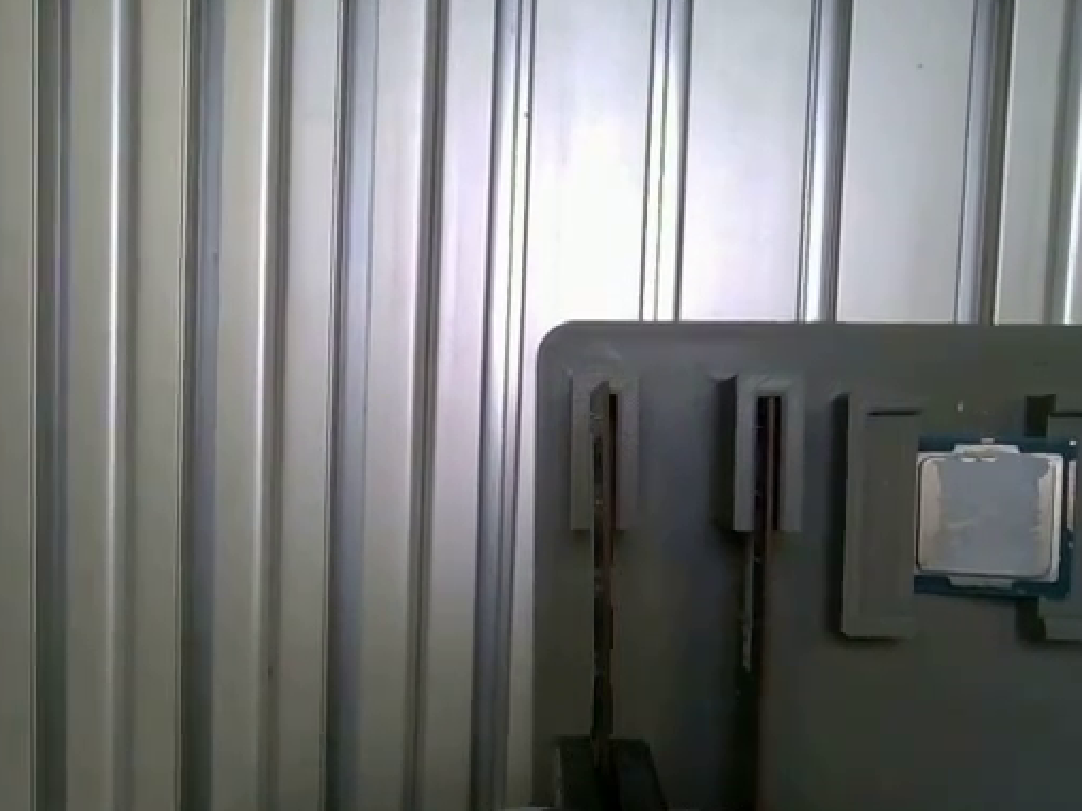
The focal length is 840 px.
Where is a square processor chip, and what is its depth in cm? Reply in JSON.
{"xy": [995, 497], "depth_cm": 19.4}
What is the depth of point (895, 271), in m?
0.207
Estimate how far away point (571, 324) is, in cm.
20.7
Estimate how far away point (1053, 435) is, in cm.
19.3
